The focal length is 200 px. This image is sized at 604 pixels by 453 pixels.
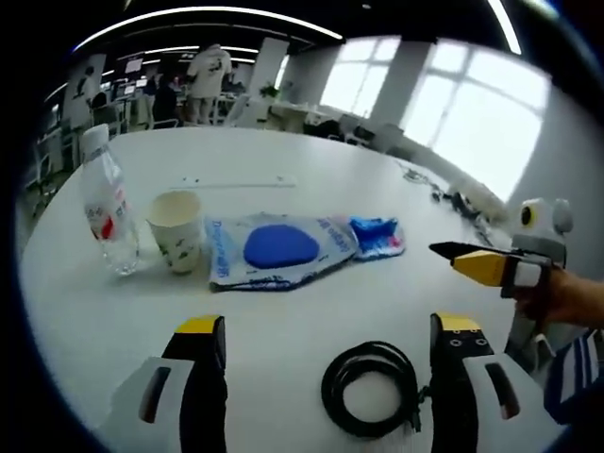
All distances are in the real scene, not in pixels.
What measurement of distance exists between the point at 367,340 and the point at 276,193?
0.326 meters

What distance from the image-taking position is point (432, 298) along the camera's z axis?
300 mm

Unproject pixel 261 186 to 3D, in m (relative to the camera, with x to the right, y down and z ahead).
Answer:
(-0.130, -0.102, 0.416)

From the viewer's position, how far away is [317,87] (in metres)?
3.807

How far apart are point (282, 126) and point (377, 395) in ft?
13.929

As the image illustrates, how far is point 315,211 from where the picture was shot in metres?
0.401

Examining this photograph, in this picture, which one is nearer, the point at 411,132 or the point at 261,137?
the point at 261,137

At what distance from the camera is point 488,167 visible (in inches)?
58.92

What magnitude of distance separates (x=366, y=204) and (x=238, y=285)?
0.386m

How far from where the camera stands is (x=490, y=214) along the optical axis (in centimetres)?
99.3

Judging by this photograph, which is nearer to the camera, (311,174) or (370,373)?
(370,373)

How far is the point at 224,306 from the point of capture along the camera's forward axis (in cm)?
19.1

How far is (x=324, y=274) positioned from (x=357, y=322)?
0.270ft

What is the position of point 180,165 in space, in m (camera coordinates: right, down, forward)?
(-0.352, -0.169, 0.390)

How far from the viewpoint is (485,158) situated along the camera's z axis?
1500 millimetres

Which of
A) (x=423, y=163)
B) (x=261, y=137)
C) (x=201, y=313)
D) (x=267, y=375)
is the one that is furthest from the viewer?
(x=423, y=163)

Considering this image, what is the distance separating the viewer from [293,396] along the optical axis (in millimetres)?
139

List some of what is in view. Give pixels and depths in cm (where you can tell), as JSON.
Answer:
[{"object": "paper cup", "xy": [177, 229], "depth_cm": 15.6}, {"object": "black coiled cable", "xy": [370, 387]}, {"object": "white table", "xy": [283, 156], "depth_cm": 61.3}, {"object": "small blue packet", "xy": [377, 236], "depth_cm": 37.2}, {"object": "clear water bottle", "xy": [106, 203]}]
